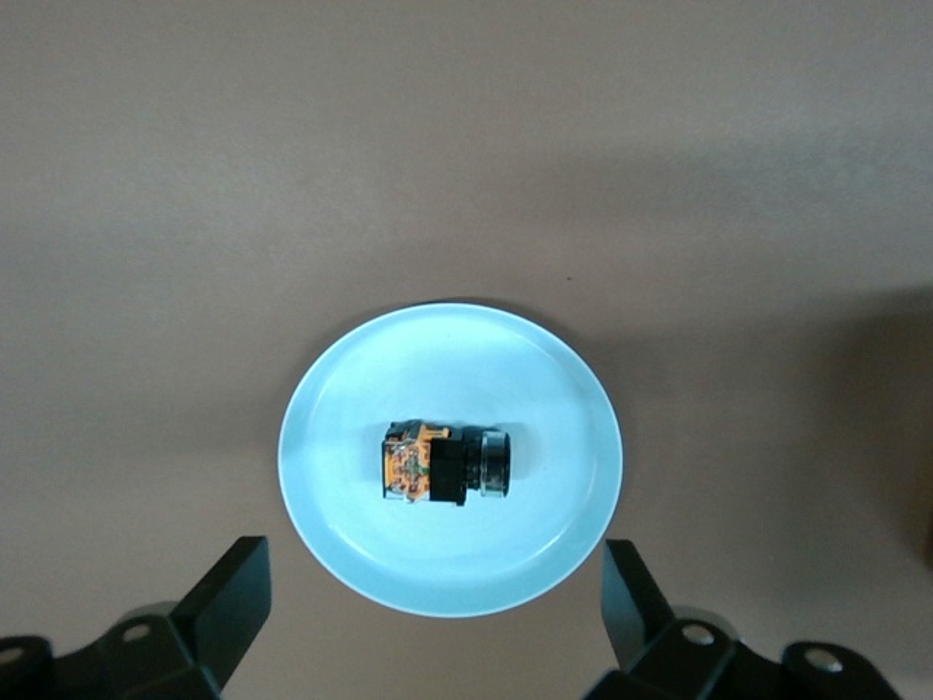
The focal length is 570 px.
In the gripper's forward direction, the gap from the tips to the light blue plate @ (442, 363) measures 147 mm.
